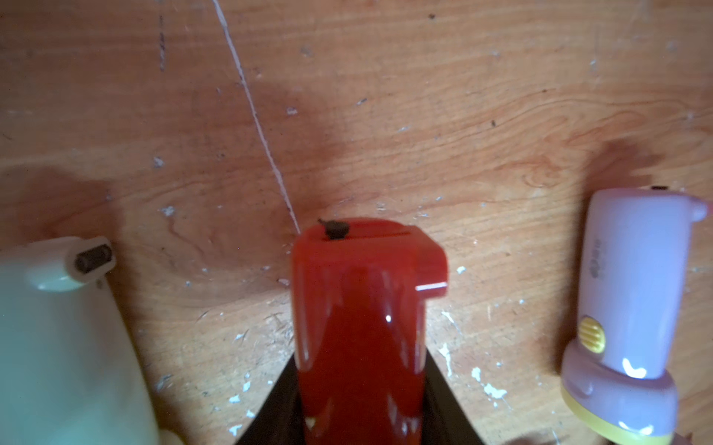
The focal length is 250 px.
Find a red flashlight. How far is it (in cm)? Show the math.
Position in the image: (358, 308)
Edge pixels: (294, 331), (425, 331)
Size in the image = 425 − 294 = 131 px
True size ≈ 3.3 cm
Distance = focal length × true size / size in the image = 250 × 3.3 / 131 = 6.3 cm
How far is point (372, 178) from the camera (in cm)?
11.6
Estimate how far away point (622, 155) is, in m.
0.144
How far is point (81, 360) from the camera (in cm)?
8.2
